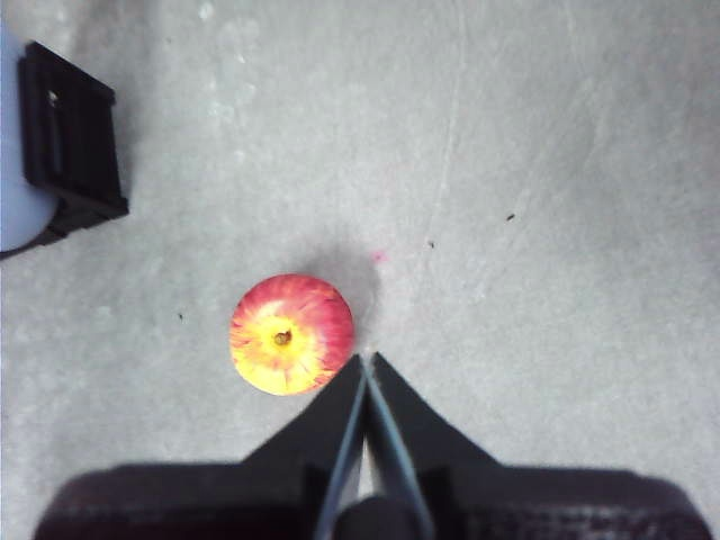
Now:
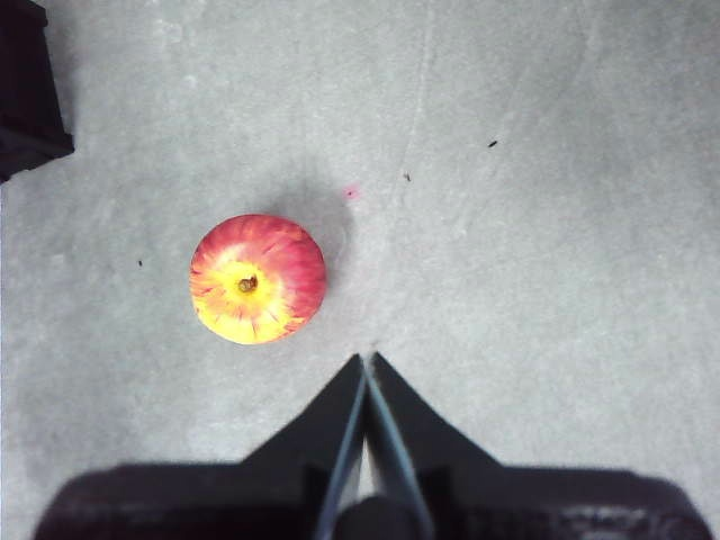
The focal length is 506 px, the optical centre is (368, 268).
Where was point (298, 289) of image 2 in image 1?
[329, 344]
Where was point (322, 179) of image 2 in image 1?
[353, 244]
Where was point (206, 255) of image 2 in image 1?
[247, 310]
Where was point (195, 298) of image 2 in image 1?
[234, 349]
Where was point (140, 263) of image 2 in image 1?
[180, 317]
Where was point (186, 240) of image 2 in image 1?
[225, 296]
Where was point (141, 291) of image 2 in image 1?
[179, 343]
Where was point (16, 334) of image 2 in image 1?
[57, 380]
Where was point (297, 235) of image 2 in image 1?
[330, 294]
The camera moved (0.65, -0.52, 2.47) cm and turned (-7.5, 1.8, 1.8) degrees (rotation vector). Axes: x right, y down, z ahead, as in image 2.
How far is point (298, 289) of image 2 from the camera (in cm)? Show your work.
Match in image 1: (329, 344)
Lens distortion: small
Without the rotation = (329, 344) rotated by (7.5, -1.8, -1.8) degrees = (315, 279)
Disparity in x = 315 − 298 = 17 px
Pixels from centre = 315 − 368 = -53 px
Depth = (focal length × move right − pixels from centre × move ahead) / disparity = (506 × 0.65 − (-53) × 2.47) / 17 = (328.9 − (-130.91)) / 17 = 459.81 / 17 = 27.0 cm
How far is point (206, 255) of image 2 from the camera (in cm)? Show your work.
Match in image 1: (247, 310)
Lens distortion: small
Without the rotation = (247, 310) rotated by (7.5, -1.8, -1.8) degrees = (231, 248)
Disparity in x = 231 − 206 = 25 px
Pixels from centre = 231 − 368 = -137 px
Depth = (focal length × move right − pixels from centre × move ahead) / disparity = (506 × 0.65 − (-137) × 2.47) / 25 = (328.9 − (-338.39)) / 25 = 667.29 / 25 = 26.7 cm
